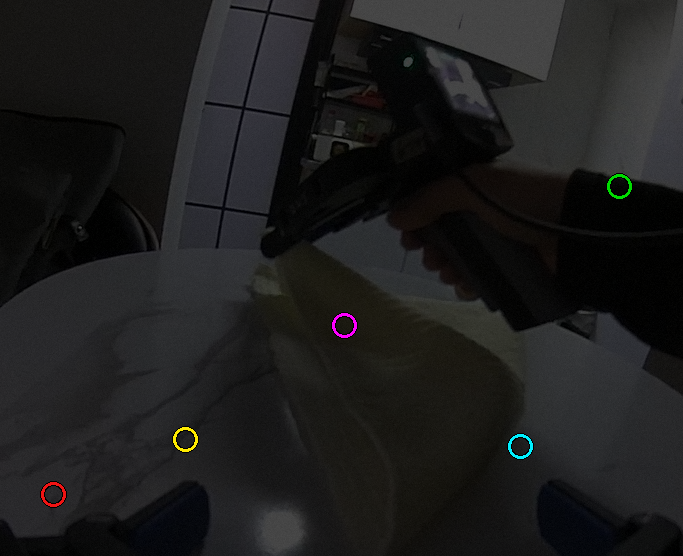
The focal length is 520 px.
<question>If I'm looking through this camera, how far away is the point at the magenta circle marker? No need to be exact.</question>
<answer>33 cm</answer>
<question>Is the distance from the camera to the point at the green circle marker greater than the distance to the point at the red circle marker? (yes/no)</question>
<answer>yes</answer>
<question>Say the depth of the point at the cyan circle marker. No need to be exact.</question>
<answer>25 cm</answer>
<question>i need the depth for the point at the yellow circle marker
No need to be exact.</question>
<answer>19 cm</answer>
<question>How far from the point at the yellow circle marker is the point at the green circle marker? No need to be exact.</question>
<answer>24 cm</answer>
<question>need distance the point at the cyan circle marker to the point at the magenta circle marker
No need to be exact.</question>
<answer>14 cm</answer>
